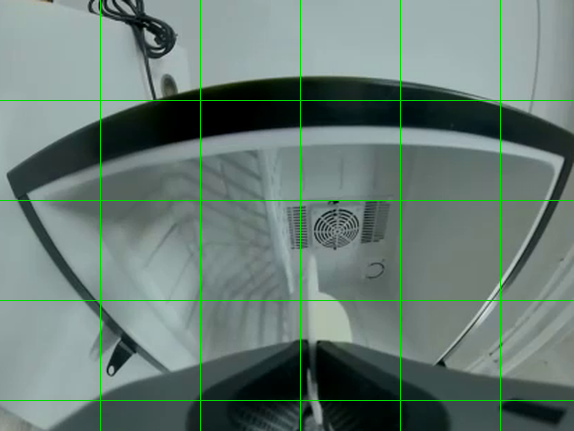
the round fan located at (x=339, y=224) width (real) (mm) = 80
